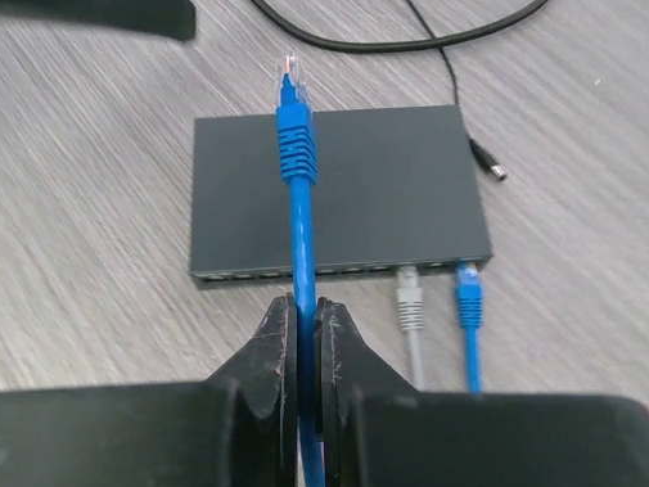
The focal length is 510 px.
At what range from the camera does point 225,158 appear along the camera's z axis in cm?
28.3

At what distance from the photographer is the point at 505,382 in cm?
25.7

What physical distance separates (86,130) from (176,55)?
81mm

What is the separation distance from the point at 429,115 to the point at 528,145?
0.238ft

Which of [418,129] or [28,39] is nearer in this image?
[418,129]

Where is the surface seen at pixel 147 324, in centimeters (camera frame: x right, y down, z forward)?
(-9.5, 4.3, 26.7)

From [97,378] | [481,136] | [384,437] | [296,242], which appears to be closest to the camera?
[384,437]

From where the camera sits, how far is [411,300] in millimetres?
259

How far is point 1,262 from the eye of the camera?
11.05 inches

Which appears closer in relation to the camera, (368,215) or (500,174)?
(368,215)

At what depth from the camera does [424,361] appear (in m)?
0.261

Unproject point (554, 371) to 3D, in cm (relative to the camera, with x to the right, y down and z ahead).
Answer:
(12.0, 6.7, 26.0)

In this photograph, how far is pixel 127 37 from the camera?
35.5cm

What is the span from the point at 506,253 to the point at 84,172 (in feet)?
0.843

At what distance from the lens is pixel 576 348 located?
26.5 cm

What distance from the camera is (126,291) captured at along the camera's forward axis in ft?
0.902

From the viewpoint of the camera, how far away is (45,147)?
12.37 inches

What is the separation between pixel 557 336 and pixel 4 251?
1.021 ft

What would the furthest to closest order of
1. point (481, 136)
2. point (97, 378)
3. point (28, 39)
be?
point (28, 39) > point (481, 136) > point (97, 378)

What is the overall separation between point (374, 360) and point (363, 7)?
338mm

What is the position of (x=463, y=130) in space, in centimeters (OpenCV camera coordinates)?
(8.1, -6.6, 29.4)

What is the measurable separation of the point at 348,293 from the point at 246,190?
79 mm

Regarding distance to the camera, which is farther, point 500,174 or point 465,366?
point 500,174
